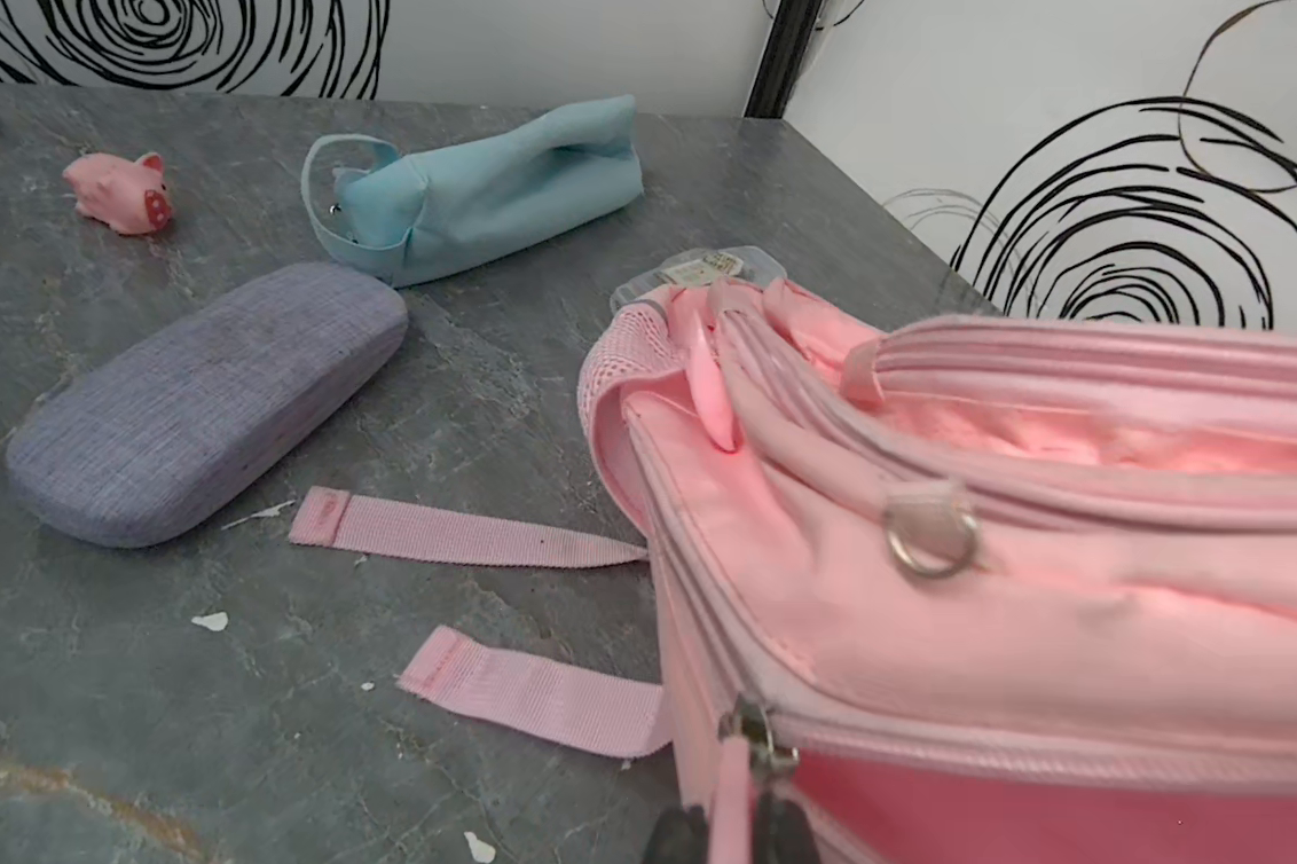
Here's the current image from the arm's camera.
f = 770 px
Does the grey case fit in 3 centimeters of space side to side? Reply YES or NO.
NO
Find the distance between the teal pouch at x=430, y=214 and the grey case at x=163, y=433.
approx. 15.4 centimeters
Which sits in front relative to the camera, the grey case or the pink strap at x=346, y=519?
the grey case
